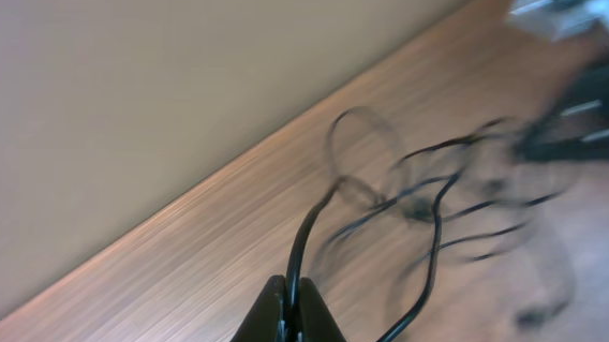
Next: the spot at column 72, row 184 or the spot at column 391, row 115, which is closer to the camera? spot at column 72, row 184
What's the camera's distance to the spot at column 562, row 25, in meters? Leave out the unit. 0.217
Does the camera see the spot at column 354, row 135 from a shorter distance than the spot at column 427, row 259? No
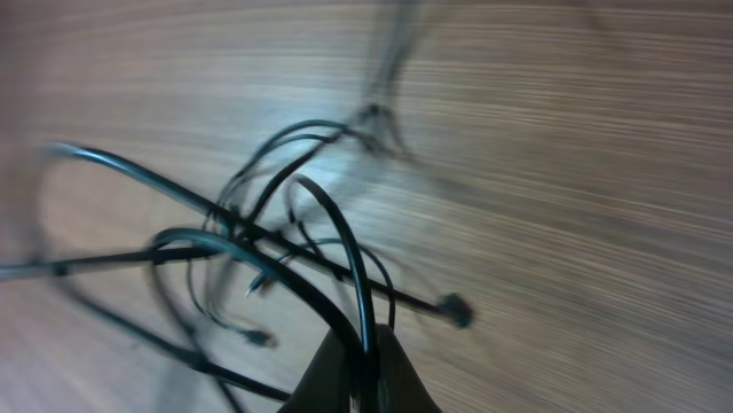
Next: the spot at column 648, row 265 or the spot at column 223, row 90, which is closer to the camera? spot at column 648, row 265
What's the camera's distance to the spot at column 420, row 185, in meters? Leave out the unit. 0.254
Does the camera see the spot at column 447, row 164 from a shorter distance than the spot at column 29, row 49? Yes
